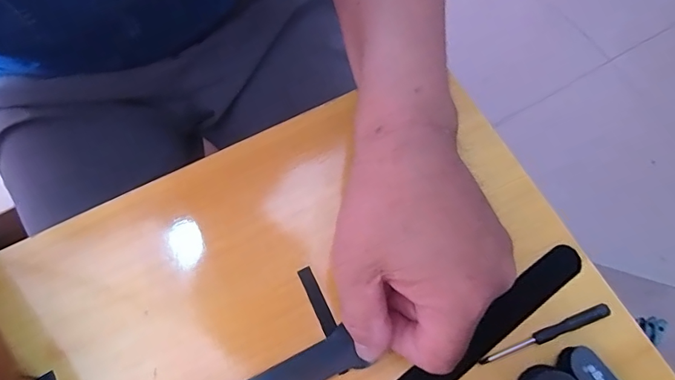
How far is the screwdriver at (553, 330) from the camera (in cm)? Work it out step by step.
Edge pixels: (479, 363), (609, 308)
Physical size across the view ≈ 7.9 cm
Size in pixels = √((609 - 479)² + (363 - 308)²) = 141 px
Focal length ≈ 450 px
Distance = focal length · physical size / size in pixels = 450 · 7.9 / 141 = 25.2 cm
